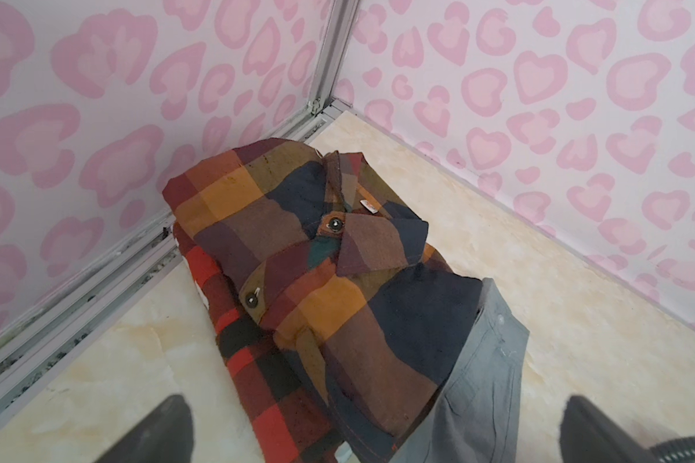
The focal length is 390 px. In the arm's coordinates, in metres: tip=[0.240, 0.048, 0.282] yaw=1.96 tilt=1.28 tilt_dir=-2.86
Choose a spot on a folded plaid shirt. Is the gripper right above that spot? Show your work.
Folded plaid shirt: at (312, 282)
Going straight down, the gripper lands: below the picture
Offset right in the picture ≈ 0.015 m
Offset up in the picture ≈ 0.153 m
Picture right, in the arm's axes = (cos(yaw), sin(yaw)) = (cos(1.96), sin(1.96)) = (-0.379, 0.925)
Picture up, in the arm's axes = (-sin(yaw), cos(yaw)) = (-0.925, -0.379)
Move = offset right × picture right + offset up × picture up = 0.015 × (-0.379, 0.925) + 0.153 × (-0.925, -0.379) = (-0.147, -0.044) m
Target = tip + move = (0.240, 0.048) + (-0.147, -0.044) = (0.093, 0.004) m
Distance to move = √((-0.147)² + (-0.044)²) = 0.153 m
Lined up (within 0.02 m)? 0.153 ≥ 0.02, so no
